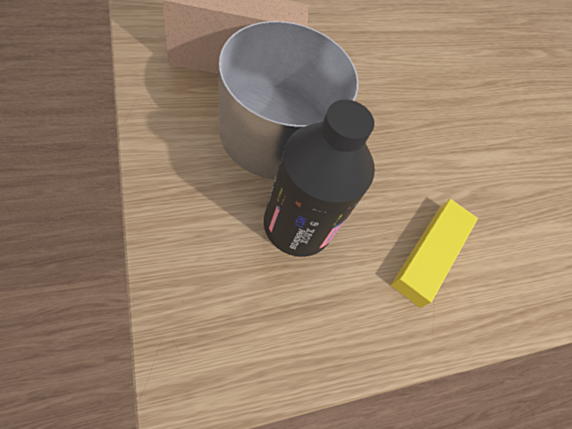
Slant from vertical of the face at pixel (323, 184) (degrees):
34
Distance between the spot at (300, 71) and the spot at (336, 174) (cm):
20
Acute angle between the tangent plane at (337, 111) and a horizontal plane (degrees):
0
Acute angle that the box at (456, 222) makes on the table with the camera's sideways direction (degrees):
53
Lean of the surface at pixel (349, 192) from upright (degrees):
34
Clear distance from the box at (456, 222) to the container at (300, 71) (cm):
12
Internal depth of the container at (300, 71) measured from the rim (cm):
8
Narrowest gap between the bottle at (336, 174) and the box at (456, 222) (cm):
7
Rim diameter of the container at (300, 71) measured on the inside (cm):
12
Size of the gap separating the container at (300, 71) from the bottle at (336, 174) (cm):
1
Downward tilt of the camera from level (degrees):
61
